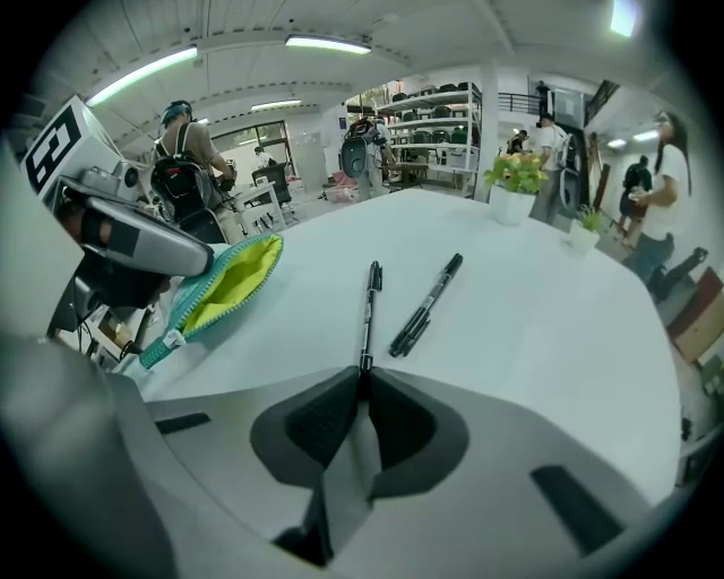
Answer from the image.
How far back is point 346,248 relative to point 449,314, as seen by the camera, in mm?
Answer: 109
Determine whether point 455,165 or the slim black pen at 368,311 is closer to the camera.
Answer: slim black pen at 368,311
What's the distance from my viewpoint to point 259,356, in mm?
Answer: 126
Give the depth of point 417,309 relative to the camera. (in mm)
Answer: 148
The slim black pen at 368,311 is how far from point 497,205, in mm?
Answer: 340
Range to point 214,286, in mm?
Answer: 112
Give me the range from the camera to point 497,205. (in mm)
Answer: 270
